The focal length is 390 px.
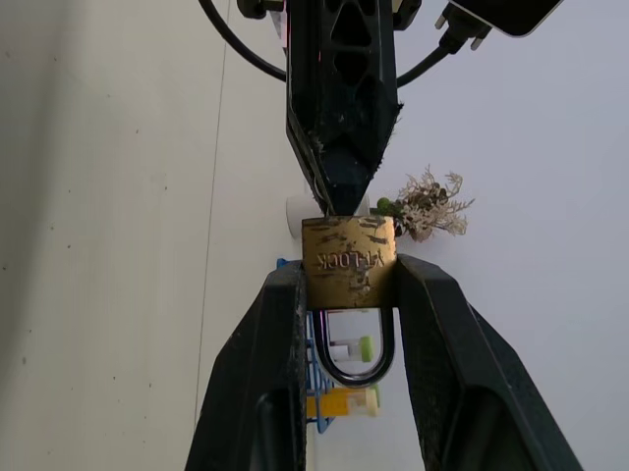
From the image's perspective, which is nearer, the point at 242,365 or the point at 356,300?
the point at 242,365

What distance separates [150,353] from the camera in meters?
0.257

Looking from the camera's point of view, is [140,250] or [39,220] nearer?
[39,220]

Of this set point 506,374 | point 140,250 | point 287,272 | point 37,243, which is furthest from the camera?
point 140,250

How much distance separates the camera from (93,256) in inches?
8.67

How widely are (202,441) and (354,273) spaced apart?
0.173 ft

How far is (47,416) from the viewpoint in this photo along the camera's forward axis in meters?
0.178

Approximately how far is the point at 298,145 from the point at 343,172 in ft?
0.049

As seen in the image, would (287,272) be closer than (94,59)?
Yes

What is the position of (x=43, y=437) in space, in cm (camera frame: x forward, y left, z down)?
(17.5, 12.3, 9.5)

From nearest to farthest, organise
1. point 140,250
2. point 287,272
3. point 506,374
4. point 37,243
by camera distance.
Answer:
1. point 506,374
2. point 287,272
3. point 37,243
4. point 140,250

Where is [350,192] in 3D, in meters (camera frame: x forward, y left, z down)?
(0.106, -0.011, -0.011)

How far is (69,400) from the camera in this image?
0.626ft

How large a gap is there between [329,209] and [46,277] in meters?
0.159

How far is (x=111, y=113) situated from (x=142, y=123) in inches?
1.23

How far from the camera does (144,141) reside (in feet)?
0.926

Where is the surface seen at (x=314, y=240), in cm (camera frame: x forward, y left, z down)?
(9.8, -0.1, 0.2)

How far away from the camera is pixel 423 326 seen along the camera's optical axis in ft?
0.247

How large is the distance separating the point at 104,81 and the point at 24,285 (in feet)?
0.472

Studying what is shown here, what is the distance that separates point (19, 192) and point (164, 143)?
0.138 metres

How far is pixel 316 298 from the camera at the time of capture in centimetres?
9.7

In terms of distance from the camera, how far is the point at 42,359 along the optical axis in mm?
180

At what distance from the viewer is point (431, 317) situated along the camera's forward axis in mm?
71
